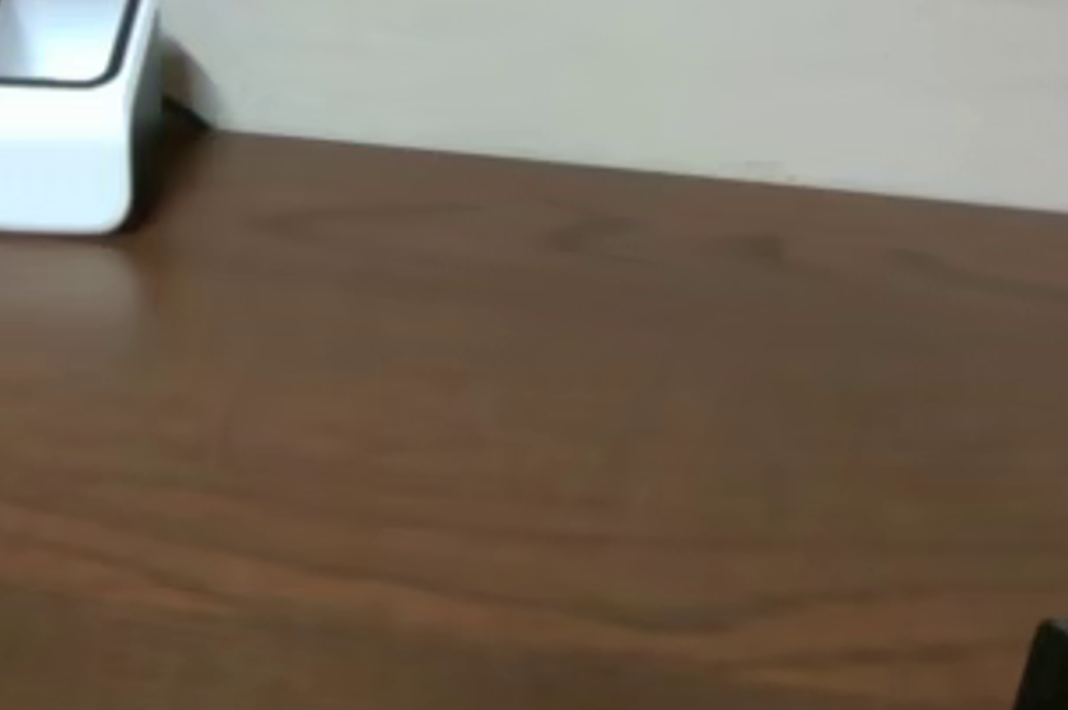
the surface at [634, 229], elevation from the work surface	0 centimeters.
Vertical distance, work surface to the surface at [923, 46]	8 centimeters.
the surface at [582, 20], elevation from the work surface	8 centimeters.
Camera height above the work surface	24 centimeters.
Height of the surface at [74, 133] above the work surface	5 centimeters.
